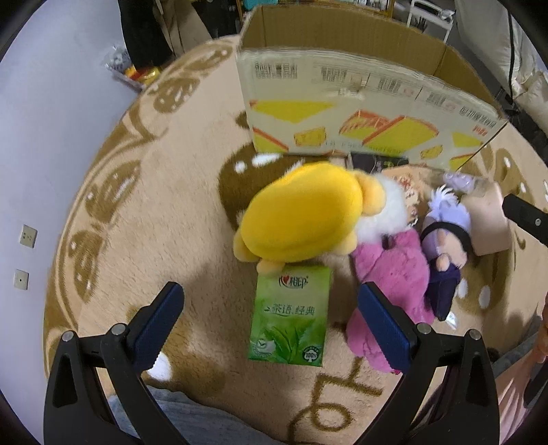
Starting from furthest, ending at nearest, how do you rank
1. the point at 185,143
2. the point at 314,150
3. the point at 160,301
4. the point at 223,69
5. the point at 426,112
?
the point at 223,69
the point at 185,143
the point at 314,150
the point at 426,112
the point at 160,301

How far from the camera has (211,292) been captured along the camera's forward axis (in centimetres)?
16.4

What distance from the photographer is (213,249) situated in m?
0.177

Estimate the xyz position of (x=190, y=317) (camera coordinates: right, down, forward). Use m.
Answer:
(-0.068, 0.080, 0.158)

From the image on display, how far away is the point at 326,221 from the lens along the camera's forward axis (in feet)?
0.378

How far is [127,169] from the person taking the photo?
0.228 meters

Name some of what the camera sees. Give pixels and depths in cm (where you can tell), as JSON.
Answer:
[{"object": "yellow plush", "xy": [301, 212], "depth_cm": 12.2}, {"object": "pink plush", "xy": [390, 280], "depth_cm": 12.4}, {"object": "wall", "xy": [51, 136]}, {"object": "purple-haired doll", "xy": [445, 233], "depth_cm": 12.4}, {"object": "green tissue pack", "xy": [289, 320], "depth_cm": 13.1}, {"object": "open cardboard box", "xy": [360, 113], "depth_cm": 13.2}]

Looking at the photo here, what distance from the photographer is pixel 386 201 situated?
0.428 feet

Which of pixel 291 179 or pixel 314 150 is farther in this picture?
pixel 314 150

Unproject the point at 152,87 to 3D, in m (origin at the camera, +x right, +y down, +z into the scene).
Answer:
(-0.221, -0.253, 0.287)

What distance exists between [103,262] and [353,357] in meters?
0.269

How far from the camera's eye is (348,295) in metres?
0.158

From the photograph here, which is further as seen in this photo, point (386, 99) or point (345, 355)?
point (345, 355)

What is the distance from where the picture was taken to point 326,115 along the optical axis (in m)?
0.140

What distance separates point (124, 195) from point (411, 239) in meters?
0.302

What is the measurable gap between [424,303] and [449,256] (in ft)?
0.143

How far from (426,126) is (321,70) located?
0.104 m

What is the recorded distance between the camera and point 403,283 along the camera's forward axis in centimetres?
11.9
